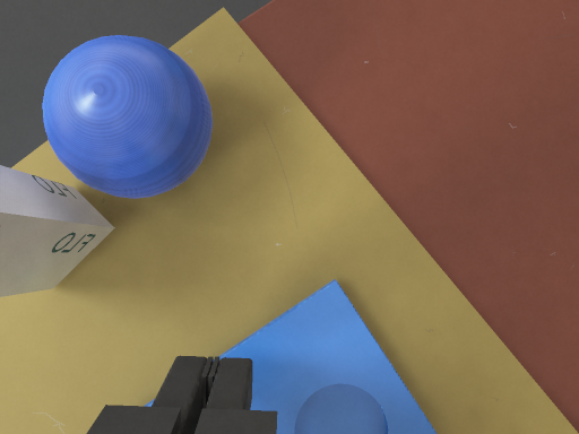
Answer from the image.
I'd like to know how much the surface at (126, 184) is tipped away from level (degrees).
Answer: 67
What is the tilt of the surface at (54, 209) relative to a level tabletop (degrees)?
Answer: 90
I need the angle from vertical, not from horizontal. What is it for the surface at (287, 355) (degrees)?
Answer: 90
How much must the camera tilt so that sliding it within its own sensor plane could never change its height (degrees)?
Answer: 5
